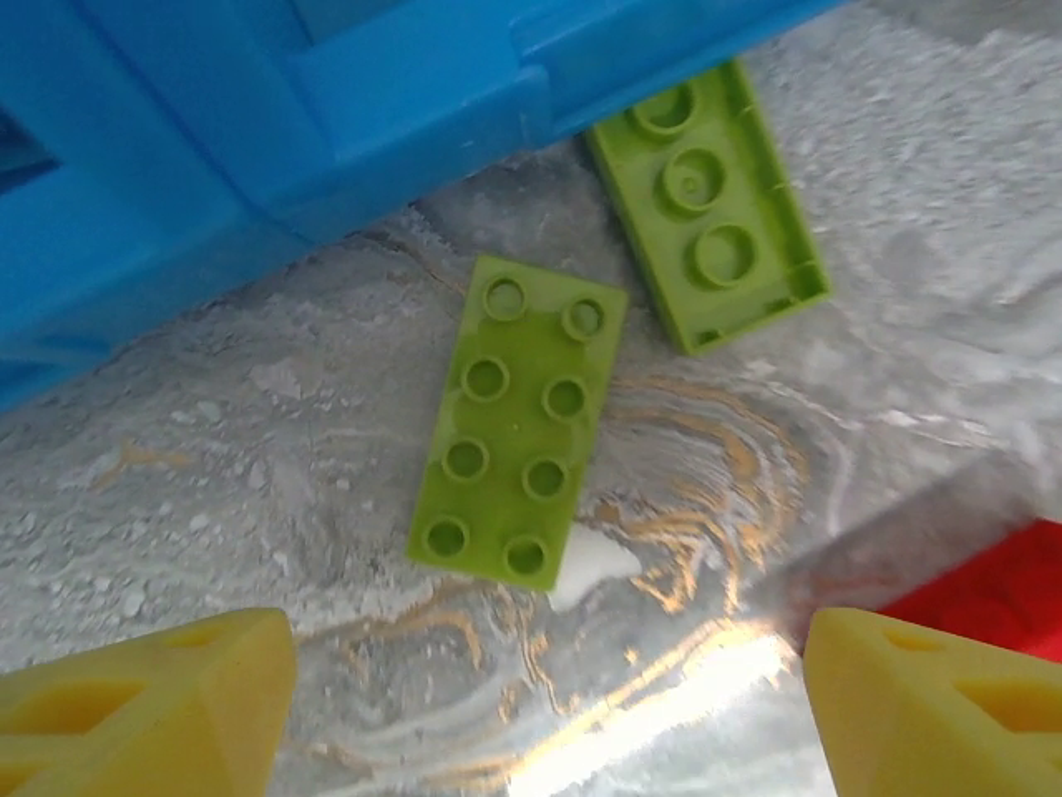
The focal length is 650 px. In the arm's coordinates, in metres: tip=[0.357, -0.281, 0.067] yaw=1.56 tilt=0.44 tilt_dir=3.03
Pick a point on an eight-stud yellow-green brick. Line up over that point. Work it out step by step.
Eight-stud yellow-green brick: pixel (518, 424)
Spot straight below the gripper: (539, 571)
Gap right in the picture ≈ -0.004 m
Gap up in the picture ≈ 0.029 m
Picture right, in the arm's axes = (cos(yaw), sin(yaw)) = (cos(1.56), sin(1.56)) = (0.011, 1.000)
Picture up, in the arm's axes = (-sin(yaw), cos(yaw)) = (-1.000, 0.011)
Move = gap right × picture right + gap up × picture up = -0.004 × (0.011, 1.000) + 0.029 × (-1.000, 0.011) = (-0.029, -0.004) m
Goal = tip + move = (0.357, -0.281) + (-0.029, -0.004) = (0.328, -0.285) m
Length of the move = √((-0.029)² + (-0.004)²) = 0.029 m
Lined up before the move (within 0.02 m)? 0.029 ≥ 0.02, so no
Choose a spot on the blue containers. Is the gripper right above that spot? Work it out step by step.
Blue containers: pixel (334, 100)
Spot straight below the gripper: (539, 571)
Gap right in the picture ≈ -0.027 m
Gap up in the picture ≈ 0.072 m
Picture right, in the arm's axes = (cos(yaw), sin(yaw)) = (cos(1.56), sin(1.56)) = (0.011, 1.000)
Picture up, in the arm's axes = (-sin(yaw), cos(yaw)) = (-1.000, 0.011)
Move = gap right × picture right + gap up × picture up = -0.027 × (0.011, 1.000) + 0.072 × (-1.000, 0.011) = (-0.072, -0.026) m
Goal = tip + move = (0.357, -0.281) + (-0.072, -0.026) = (0.285, -0.307) m
Length of the move = √((-0.072)² + (-0.026)²) = 0.077 m
Lined up (within 0.02 m)? 0.077 ≥ 0.02, so no
